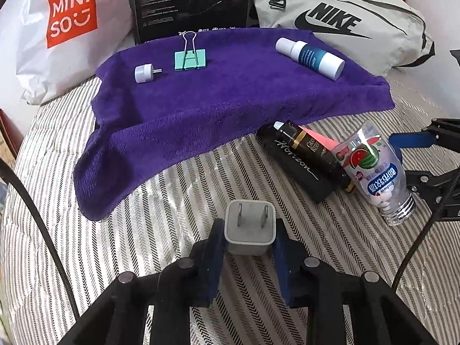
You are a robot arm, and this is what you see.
> Across the image, toward the purple towel @ x=153, y=125, which way does the white charger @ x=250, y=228 need to go? Left or right?
left
> I'm curious, is the white charger wider than 6cm? (Y/N)
N
> To be placed on the purple towel @ x=153, y=125, does the white charger have to go down or up in the frame?
up
